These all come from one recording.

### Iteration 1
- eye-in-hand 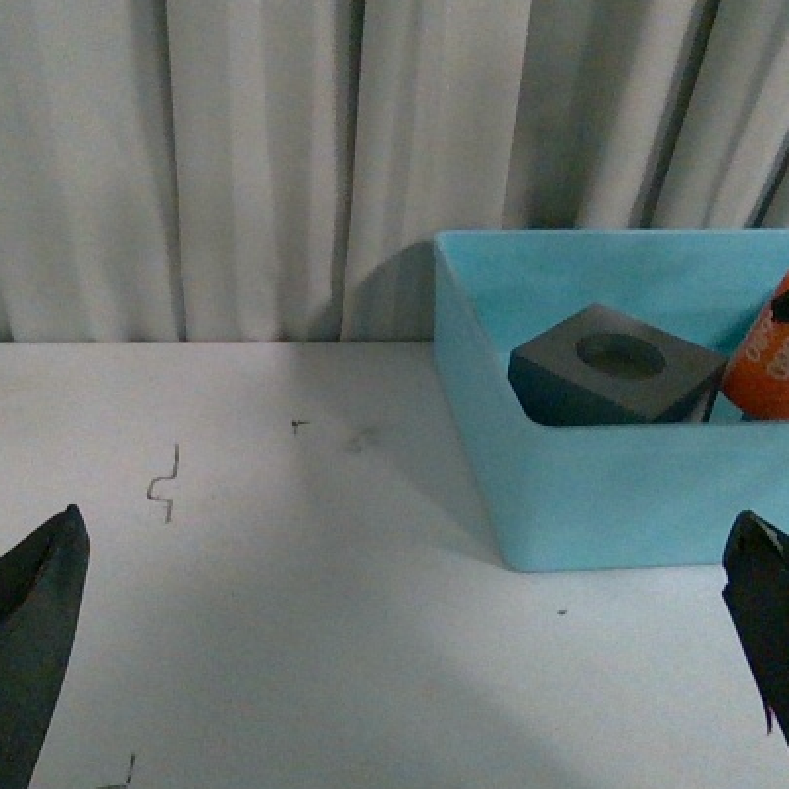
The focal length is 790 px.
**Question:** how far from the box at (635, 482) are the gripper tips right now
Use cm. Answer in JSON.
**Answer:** {"answer_cm": 31.5}


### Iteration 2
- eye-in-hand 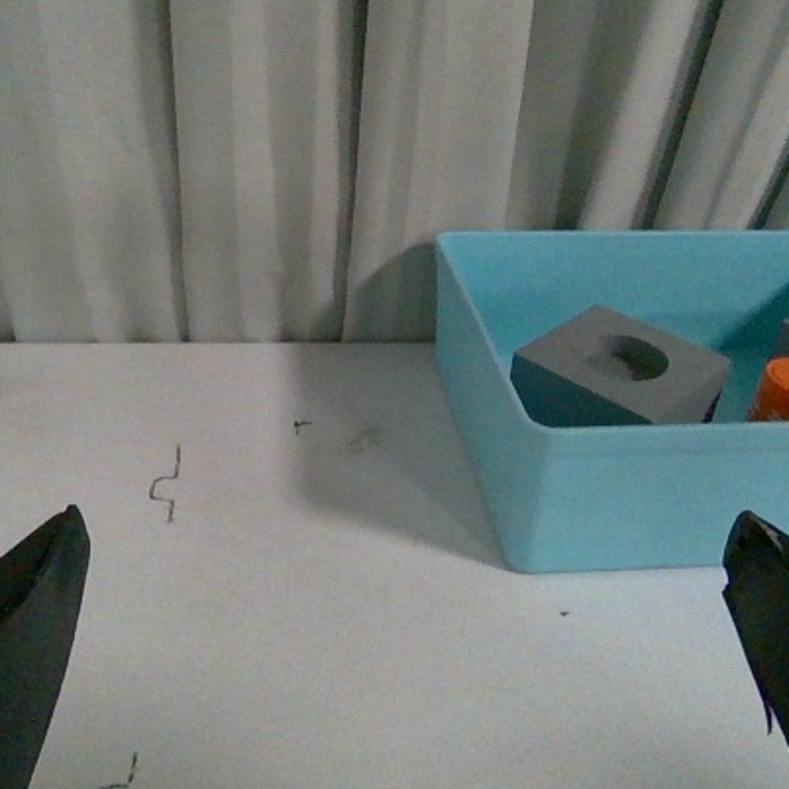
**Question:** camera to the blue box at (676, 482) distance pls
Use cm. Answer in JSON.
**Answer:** {"answer_cm": 38.2}


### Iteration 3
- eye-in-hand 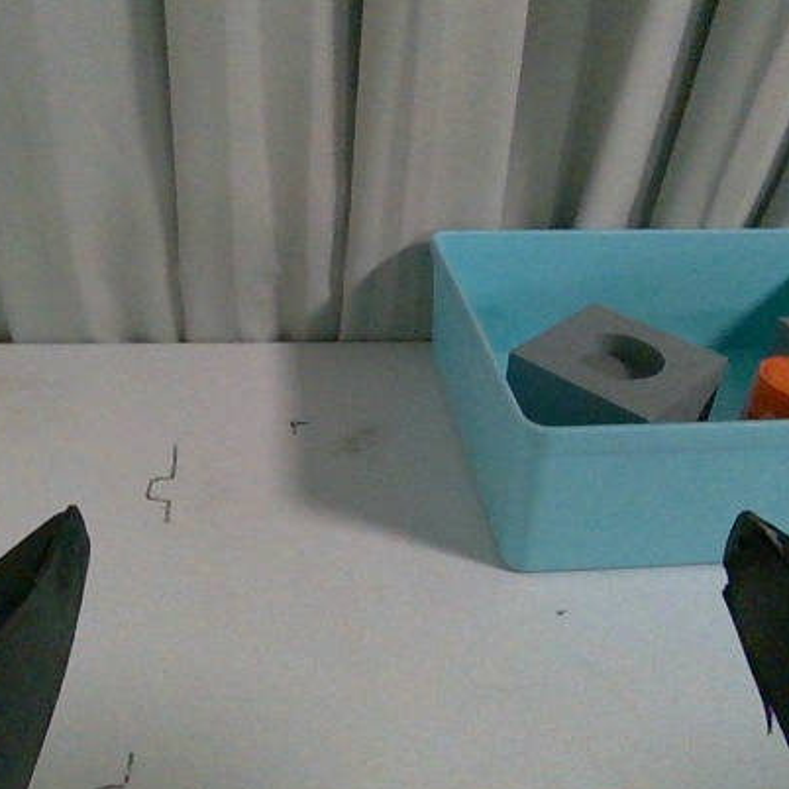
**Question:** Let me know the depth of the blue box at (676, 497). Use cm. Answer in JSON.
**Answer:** {"answer_cm": 39.0}

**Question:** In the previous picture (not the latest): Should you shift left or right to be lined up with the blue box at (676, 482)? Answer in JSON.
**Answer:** {"answer": "right"}

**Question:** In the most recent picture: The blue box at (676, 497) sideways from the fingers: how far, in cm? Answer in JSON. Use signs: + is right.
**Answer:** {"right_cm": 17.0}

